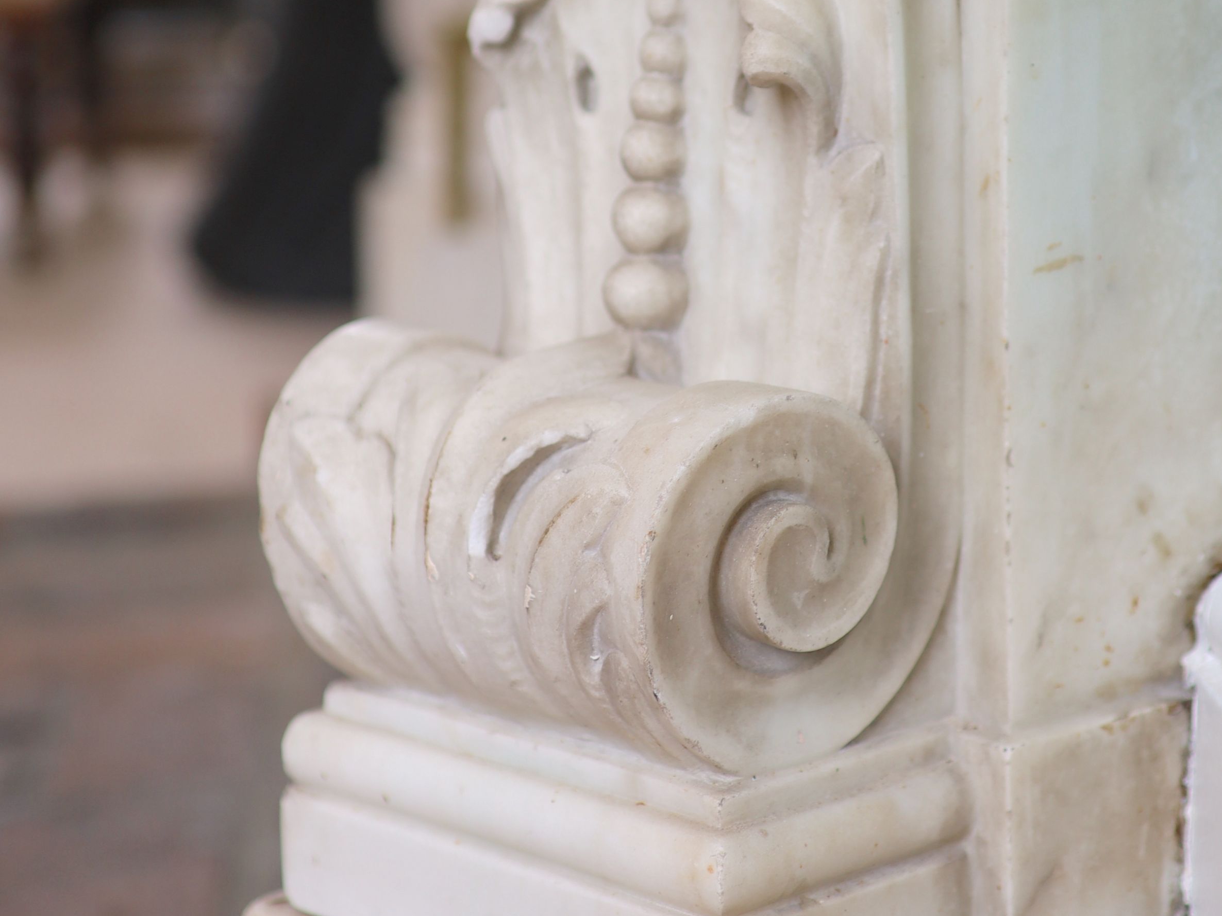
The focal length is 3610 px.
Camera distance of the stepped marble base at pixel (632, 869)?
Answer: 86.7 centimeters.
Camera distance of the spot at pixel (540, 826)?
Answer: 89.0 centimeters.
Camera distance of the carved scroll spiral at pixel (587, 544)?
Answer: 85.3 centimeters.
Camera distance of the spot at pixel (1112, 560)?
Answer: 92.2 centimeters.
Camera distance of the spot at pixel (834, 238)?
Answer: 88.6 centimeters.
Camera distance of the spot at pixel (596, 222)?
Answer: 94.5 centimeters.
